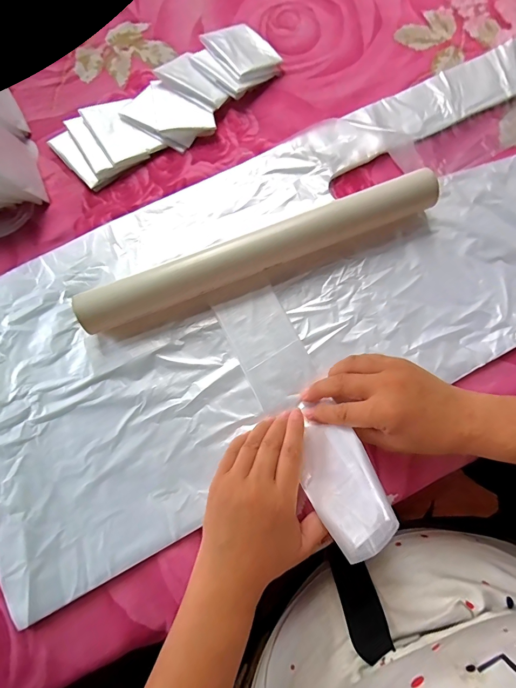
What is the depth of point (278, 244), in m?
0.318
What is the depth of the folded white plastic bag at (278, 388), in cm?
30.2
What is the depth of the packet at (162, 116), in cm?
40.2
